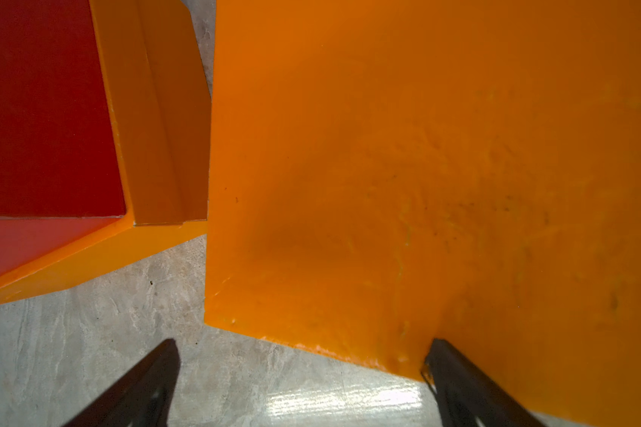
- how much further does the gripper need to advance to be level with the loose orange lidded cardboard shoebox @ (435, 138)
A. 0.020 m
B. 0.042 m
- B
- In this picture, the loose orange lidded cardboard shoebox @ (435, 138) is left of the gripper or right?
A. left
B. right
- B
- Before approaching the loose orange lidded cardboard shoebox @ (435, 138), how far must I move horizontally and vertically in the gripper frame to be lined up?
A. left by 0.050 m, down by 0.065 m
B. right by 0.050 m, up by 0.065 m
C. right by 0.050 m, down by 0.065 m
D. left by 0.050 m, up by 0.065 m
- B
